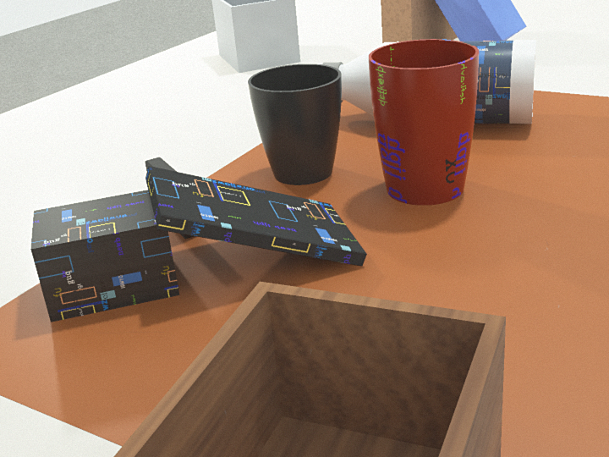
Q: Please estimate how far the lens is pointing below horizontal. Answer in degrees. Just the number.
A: 27
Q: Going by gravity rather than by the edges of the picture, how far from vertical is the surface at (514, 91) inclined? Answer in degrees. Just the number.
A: 5
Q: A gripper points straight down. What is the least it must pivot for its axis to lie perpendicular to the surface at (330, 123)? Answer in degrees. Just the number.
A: 82
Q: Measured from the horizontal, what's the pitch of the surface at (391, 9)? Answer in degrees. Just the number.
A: 90
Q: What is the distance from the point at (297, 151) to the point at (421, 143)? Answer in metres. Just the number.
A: 0.084
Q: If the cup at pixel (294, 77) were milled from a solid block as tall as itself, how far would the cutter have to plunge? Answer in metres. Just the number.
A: 0.062
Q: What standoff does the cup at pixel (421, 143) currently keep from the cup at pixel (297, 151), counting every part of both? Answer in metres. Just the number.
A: 0.025
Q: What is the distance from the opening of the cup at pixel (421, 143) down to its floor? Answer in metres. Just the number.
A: 0.077
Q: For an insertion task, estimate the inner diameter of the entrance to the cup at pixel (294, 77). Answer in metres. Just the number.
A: 0.055
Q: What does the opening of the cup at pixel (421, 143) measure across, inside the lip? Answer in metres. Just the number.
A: 0.058
